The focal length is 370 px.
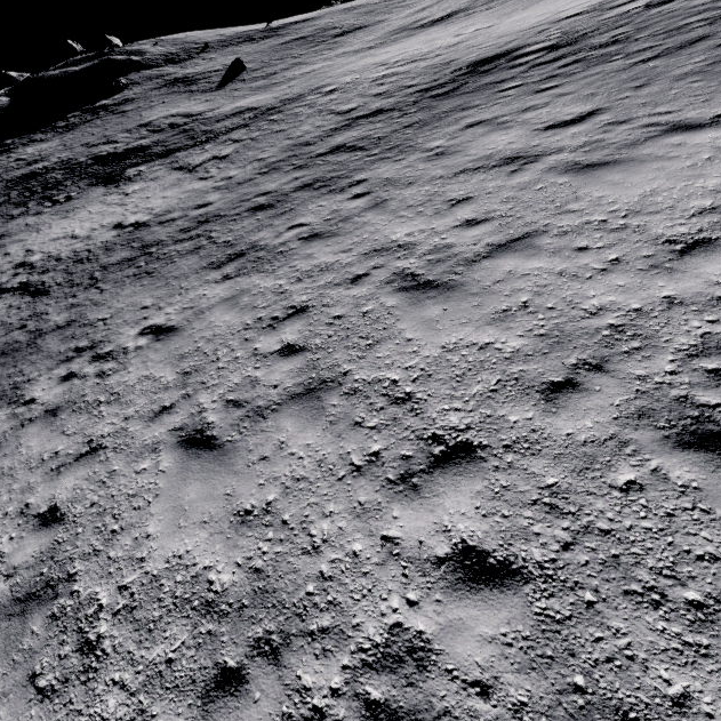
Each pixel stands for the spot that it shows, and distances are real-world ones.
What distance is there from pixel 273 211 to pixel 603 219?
887cm

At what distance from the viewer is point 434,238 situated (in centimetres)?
692

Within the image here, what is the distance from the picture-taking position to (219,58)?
45.4 metres

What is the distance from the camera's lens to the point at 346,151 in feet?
42.8

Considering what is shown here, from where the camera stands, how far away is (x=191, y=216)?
1374 centimetres

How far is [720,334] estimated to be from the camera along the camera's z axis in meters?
3.69

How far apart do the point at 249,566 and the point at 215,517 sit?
2.73 feet

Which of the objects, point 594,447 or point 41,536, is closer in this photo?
point 594,447

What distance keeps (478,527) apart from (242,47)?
64.0m

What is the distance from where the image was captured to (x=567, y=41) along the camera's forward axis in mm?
13277

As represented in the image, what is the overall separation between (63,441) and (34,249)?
15.8 meters

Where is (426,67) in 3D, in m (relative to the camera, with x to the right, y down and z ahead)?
(3.28, -14.48, 18.09)

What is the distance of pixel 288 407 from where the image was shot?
5099mm

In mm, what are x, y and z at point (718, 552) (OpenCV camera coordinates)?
(2530, 1360, 2586)

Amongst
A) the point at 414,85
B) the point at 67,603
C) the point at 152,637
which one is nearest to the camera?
the point at 152,637

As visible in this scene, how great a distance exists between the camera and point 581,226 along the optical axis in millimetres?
5646

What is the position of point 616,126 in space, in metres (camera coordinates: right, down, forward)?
(5.29, -4.84, 7.55)

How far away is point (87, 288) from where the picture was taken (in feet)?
38.7

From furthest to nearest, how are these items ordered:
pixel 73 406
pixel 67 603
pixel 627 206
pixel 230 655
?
pixel 73 406, pixel 627 206, pixel 67 603, pixel 230 655

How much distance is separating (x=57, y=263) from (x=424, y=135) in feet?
48.5

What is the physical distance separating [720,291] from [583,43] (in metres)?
13.6

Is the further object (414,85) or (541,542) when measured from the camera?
(414,85)

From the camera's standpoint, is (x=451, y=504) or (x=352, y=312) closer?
(x=451, y=504)
